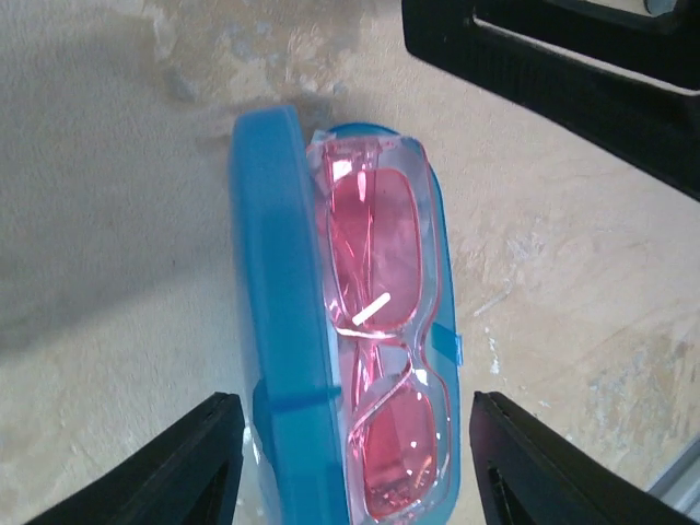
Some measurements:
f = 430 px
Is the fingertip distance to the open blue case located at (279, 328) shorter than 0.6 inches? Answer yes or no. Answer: no
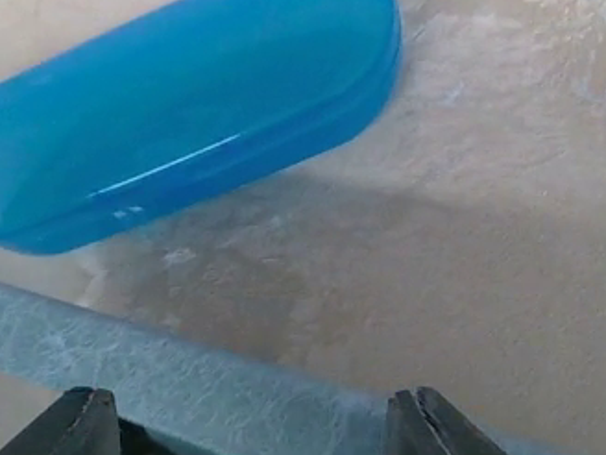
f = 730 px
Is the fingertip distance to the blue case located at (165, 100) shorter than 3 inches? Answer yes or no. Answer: no
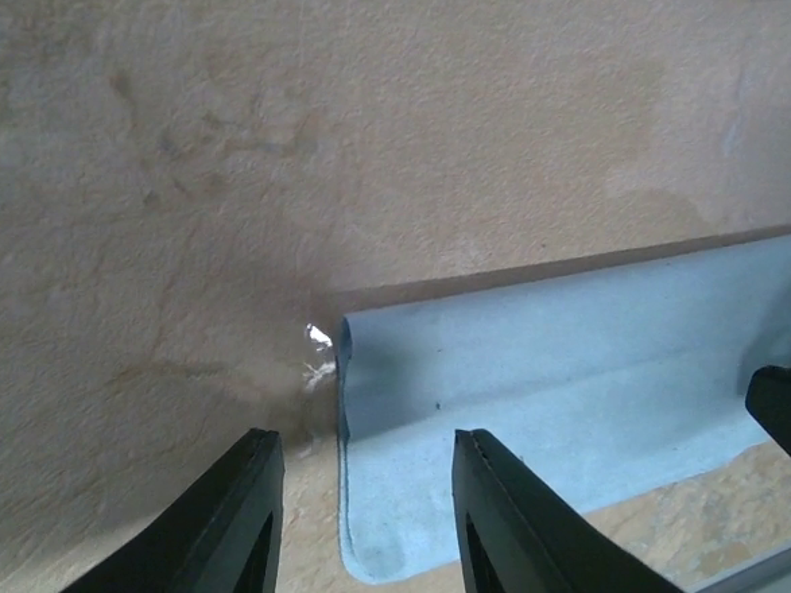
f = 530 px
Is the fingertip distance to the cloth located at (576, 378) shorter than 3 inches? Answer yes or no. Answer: yes
